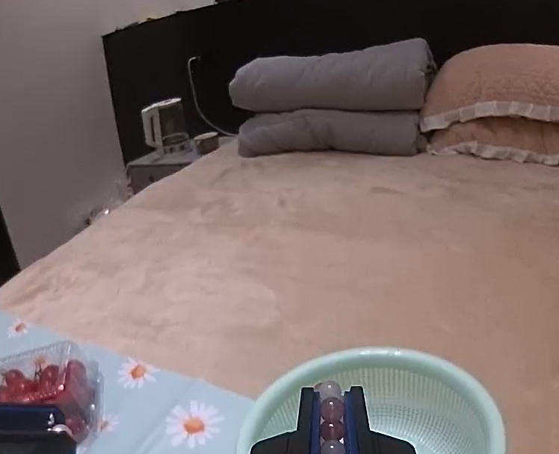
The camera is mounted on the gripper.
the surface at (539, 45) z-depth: 48.4 in.
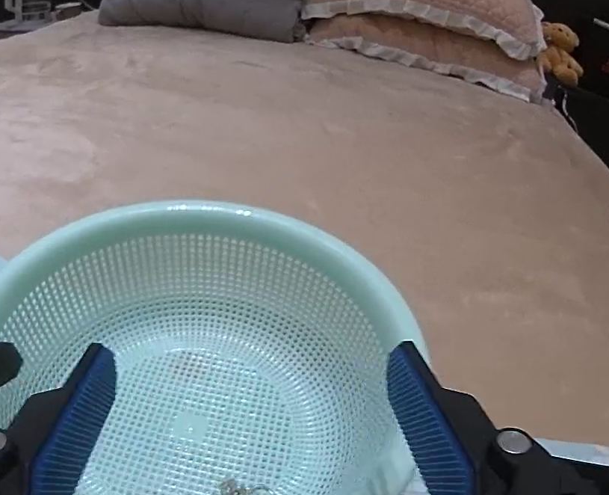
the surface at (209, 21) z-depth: 44.7 in.
